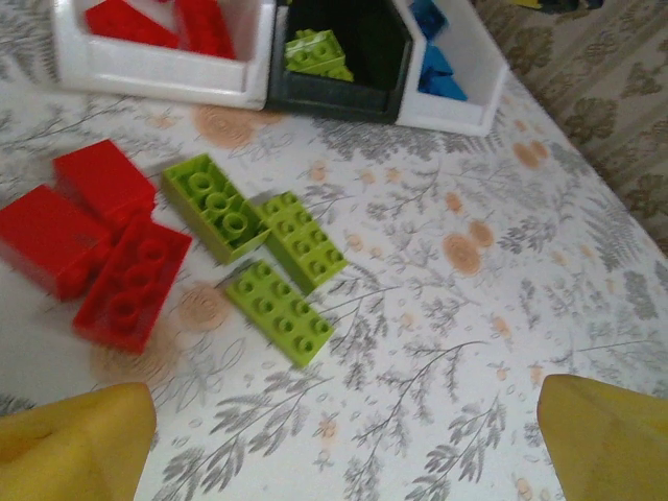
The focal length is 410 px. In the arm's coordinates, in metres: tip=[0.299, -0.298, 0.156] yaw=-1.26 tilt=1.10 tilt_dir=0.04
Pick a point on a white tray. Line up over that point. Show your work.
White tray: pixel (94, 63)
Spot straight below the gripper: (218, 462)
Offset right in the picture ≈ -0.108 m
Offset up in the picture ≈ 0.190 m
Picture right, in the arm's axes = (cos(yaw), sin(yaw)) = (cos(-1.26), sin(-1.26)) = (0.306, -0.952)
Picture up, in the arm's axes = (-sin(yaw), cos(yaw)) = (0.952, 0.306)
Move = offset right × picture right + offset up × picture up = -0.108 × (0.306, -0.952) + 0.190 × (0.952, 0.306) = (0.148, 0.161) m
Goal = tip + move = (0.299, -0.298) + (0.148, 0.161) = (0.447, -0.137) m
Distance to move = √(0.148² + 0.161²) = 0.219 m
Already lined up (within 0.02 m)? 0.219 ≥ 0.02, so no
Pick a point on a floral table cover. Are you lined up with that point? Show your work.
Floral table cover: pixel (502, 271)
Spot straight below the gripper: (218, 462)
Offset right in the picture ≈ 0.228 m
Offset up in the picture ≈ 0.161 m
Picture right, in the arm's axes = (cos(yaw), sin(yaw)) = (cos(-1.26), sin(-1.26)) = (0.306, -0.952)
Picture up, in the arm's axes = (-sin(yaw), cos(yaw)) = (0.952, 0.306)
Move = offset right × picture right + offset up × picture up = 0.228 × (0.306, -0.952) + 0.161 × (0.952, 0.306) = (0.223, -0.168) m
Goal = tip + move = (0.299, -0.298) + (0.223, -0.168) = (0.522, -0.466) m
Distance to move = √(0.223² + (-0.168)²) = 0.279 m
Lined up (within 0.02 m)? 0.279 ≥ 0.02, so no
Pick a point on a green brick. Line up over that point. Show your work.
Green brick: pixel (277, 308)
Spot straight below the gripper: (218, 462)
Offset right in the picture ≈ 0.019 m
Offset up in the picture ≈ 0.080 m
Picture right, in the arm's axes = (cos(yaw), sin(yaw)) = (cos(-1.26), sin(-1.26)) = (0.306, -0.952)
Picture up, in the arm's axes = (-sin(yaw), cos(yaw)) = (0.952, 0.306)
Move = offset right × picture right + offset up × picture up = 0.019 × (0.306, -0.952) + 0.080 × (0.952, 0.306) = (0.082, 0.006) m
Goal = tip + move = (0.299, -0.298) + (0.082, 0.006) = (0.381, -0.292) m
Distance to move = √(0.082² + 0.006²) = 0.082 m
Already lined up (within 0.02 m)? 0.082 ≥ 0.02, so no
